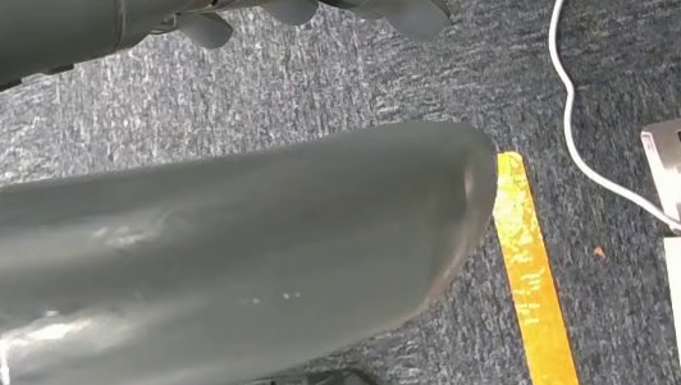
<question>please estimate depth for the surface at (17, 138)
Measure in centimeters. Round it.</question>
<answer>88 cm</answer>
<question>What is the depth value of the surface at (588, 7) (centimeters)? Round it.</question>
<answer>66 cm</answer>
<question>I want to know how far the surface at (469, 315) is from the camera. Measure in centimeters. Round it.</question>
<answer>67 cm</answer>
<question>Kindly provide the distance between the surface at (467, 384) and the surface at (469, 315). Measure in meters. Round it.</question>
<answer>0.08 m</answer>
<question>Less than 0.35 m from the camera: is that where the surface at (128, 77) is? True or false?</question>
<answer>false</answer>
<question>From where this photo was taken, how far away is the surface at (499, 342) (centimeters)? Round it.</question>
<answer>66 cm</answer>
